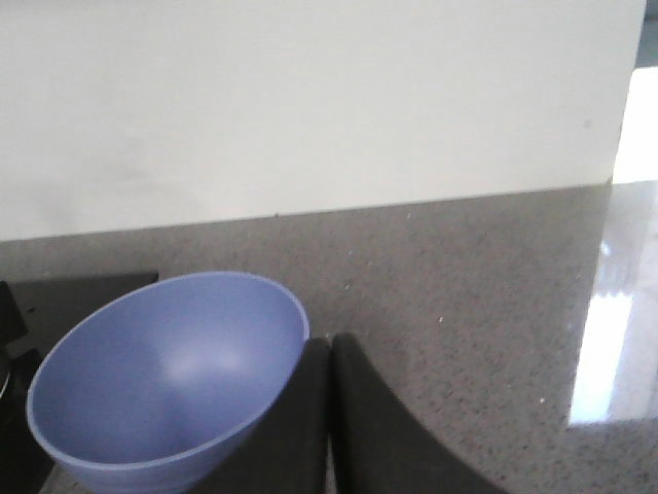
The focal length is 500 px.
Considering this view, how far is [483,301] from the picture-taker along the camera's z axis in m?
0.404

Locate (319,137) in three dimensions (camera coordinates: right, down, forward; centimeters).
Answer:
(-1.5, -10.4, 53.0)

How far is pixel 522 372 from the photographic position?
1.101 ft

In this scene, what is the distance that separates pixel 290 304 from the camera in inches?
12.29

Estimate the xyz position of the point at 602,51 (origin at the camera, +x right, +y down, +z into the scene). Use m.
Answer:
(0.259, -0.177, 0.488)

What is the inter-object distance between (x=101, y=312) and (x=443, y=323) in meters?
0.240

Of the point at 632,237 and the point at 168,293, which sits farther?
the point at 632,237

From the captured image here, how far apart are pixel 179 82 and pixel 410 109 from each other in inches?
9.20

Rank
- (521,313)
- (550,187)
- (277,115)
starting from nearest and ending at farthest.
1. (521,313)
2. (277,115)
3. (550,187)

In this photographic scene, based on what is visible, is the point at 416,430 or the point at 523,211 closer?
the point at 416,430

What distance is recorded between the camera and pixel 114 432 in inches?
11.97

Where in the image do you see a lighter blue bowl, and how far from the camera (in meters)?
(170, 375), 0.340 meters

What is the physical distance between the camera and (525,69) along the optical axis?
0.500m

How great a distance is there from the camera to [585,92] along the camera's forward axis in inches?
19.99

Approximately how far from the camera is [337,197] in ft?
1.850

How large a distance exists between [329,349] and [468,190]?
48.4cm

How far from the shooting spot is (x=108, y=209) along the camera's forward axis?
0.570 meters

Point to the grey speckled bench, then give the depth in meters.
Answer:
(463, 298), 0.408 meters

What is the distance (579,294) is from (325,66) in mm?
309
